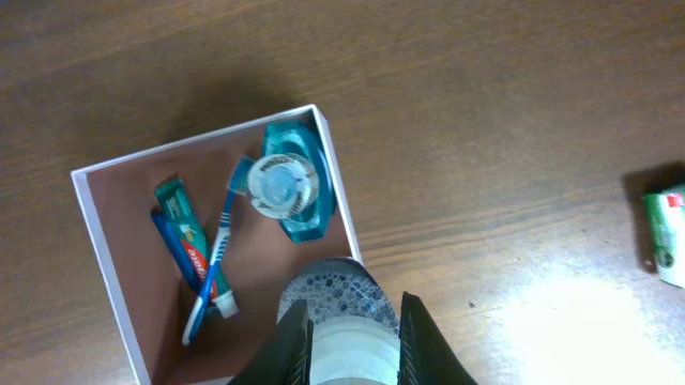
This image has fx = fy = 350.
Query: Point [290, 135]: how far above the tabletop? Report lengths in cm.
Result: Its height is 13.5 cm.
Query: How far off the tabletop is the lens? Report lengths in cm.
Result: It's 33.9 cm up.
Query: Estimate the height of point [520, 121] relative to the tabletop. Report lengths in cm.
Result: Its height is 0.0 cm.
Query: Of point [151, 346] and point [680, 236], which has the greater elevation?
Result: Point [151, 346] is higher.
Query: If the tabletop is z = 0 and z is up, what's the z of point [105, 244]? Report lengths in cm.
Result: Its height is 8.3 cm.
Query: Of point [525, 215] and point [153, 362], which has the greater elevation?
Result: It's point [153, 362].
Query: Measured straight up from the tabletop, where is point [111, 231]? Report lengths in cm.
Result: It's 7.5 cm up.
